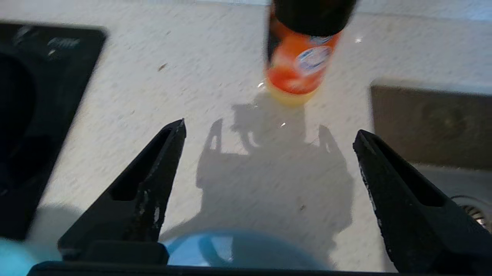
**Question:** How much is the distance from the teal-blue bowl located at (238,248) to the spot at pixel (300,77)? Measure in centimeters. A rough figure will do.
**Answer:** Looks like 15 cm.

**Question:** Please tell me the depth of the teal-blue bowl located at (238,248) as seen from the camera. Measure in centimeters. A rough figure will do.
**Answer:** The camera is 17 cm from the teal-blue bowl located at (238,248).

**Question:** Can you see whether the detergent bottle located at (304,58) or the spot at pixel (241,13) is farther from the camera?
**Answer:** The spot at pixel (241,13) is farther.

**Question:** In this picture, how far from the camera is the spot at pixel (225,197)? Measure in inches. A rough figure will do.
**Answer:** 8 in or so.

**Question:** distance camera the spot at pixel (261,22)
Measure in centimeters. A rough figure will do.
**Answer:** Looks like 29 cm.

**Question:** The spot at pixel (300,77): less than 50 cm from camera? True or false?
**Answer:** true

